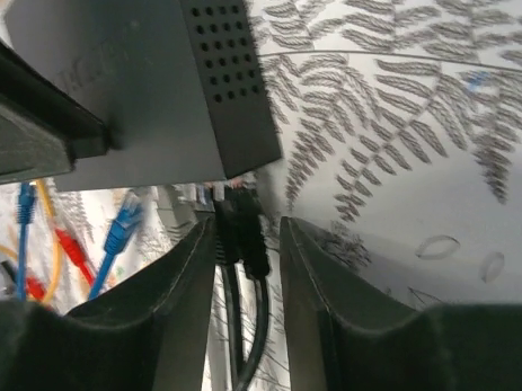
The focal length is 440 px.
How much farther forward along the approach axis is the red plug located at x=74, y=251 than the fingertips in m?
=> 0.081 meters ahead.
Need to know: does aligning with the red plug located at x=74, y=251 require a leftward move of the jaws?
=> Yes
